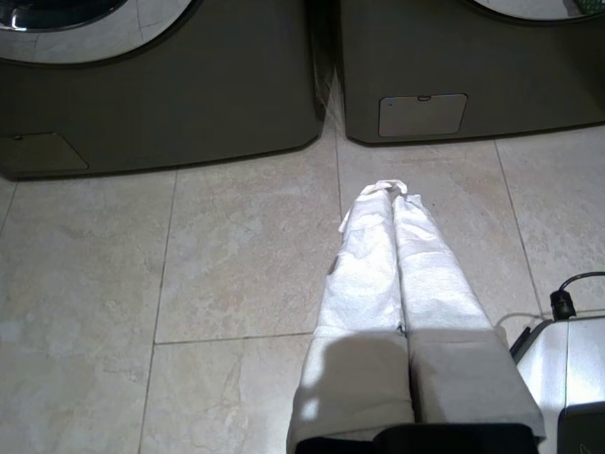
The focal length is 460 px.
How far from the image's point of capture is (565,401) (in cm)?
47.7

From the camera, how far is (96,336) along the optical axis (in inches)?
33.18

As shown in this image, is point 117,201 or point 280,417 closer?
point 280,417

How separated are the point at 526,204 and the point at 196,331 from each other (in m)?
0.662

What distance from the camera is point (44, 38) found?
0.678 m

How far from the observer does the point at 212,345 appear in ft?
2.635

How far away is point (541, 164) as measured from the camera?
2.920 feet

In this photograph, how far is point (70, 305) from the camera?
881 mm

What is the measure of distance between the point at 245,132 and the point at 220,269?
10.53 inches

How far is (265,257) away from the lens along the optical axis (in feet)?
2.855

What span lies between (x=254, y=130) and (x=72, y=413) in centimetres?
58.2

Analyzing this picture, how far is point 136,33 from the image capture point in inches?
26.74

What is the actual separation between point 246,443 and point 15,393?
16.17 inches

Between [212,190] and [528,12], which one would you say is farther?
[212,190]

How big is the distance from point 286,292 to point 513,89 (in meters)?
0.557

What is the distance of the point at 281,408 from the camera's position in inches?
28.99

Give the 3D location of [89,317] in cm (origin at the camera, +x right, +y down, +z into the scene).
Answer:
(-38.2, 16.5, 86.3)

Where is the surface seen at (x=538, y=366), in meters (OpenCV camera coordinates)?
(0.273, 0.161, 0.499)

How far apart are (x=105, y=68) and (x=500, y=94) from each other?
67.5cm

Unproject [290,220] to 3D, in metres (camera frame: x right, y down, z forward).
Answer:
(-0.021, -0.013, 0.901)

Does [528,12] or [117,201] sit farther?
[117,201]
